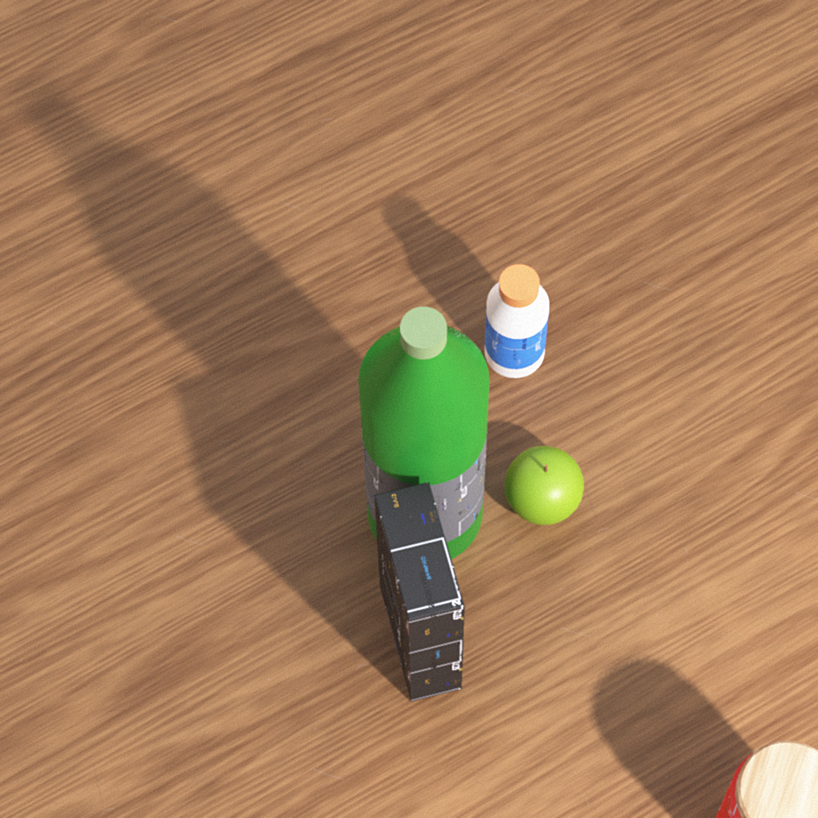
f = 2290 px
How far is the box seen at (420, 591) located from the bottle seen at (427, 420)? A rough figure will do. 12 centimeters
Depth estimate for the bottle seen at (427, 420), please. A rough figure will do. 151 centimeters
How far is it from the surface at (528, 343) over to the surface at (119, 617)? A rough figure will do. 37 centimeters
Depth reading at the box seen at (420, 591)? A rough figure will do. 153 centimeters
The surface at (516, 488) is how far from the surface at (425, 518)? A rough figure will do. 17 centimeters
